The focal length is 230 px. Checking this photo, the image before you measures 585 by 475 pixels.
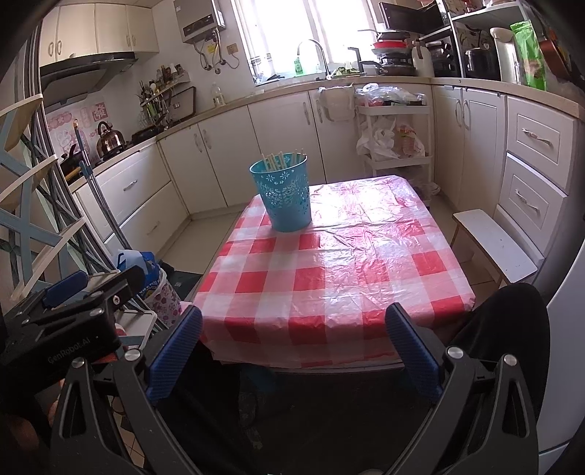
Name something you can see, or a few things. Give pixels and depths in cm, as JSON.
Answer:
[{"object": "cloth", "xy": [329, 270], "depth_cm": 40.2}]

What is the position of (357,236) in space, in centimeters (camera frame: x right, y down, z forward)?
(13.5, -1.8, 46.4)

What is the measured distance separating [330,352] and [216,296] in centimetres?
22.9

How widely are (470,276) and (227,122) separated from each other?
61.22 inches

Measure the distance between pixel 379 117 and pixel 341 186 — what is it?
1.802 feet

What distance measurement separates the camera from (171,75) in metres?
1.284

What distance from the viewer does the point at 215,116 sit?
1189mm

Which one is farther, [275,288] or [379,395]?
[379,395]

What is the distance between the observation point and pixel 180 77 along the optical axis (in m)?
1.322

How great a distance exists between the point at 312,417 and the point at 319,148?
4.353 feet

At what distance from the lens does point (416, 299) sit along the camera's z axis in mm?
301

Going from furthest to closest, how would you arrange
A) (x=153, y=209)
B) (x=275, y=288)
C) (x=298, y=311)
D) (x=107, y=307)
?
(x=153, y=209) → (x=275, y=288) → (x=298, y=311) → (x=107, y=307)

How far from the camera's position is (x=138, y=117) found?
1475 millimetres

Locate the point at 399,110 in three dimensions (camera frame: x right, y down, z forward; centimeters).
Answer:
(49.0, -62.5, 82.4)

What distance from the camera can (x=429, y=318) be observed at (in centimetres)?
27.3

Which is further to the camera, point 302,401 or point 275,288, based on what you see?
point 302,401

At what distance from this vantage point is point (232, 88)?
147.8cm

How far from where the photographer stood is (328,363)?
347 mm
